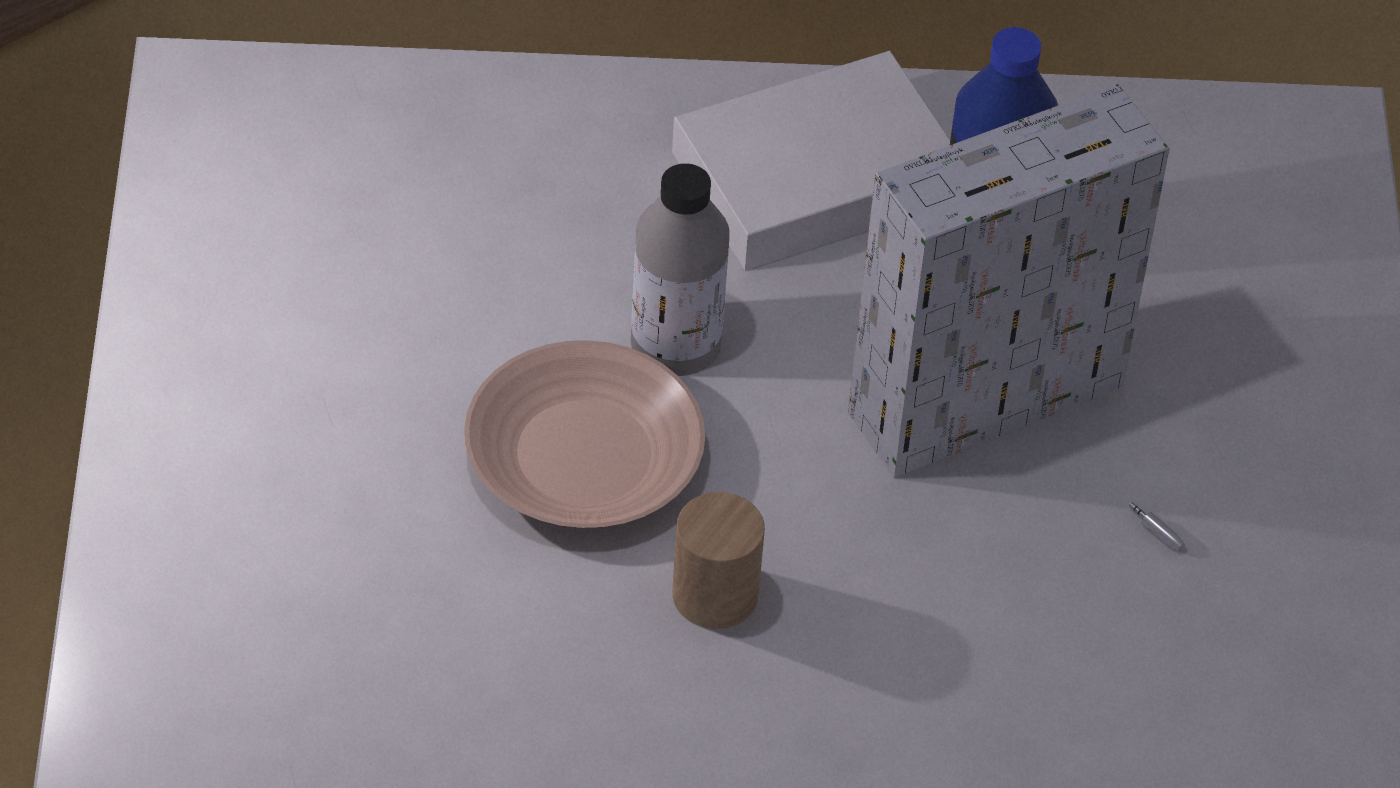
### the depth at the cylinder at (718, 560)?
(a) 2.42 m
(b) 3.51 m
(a)

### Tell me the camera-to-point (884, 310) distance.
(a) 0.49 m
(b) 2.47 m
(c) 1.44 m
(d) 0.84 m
(b)

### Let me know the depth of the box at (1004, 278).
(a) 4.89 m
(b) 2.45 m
(b)

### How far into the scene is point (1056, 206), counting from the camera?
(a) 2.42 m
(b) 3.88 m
(a)

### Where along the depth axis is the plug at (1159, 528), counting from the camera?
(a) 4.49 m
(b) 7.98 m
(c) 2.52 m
(c)

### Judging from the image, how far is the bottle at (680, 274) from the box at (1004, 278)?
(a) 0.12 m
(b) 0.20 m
(b)

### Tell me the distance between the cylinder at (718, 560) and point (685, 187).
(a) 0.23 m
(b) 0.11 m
(a)

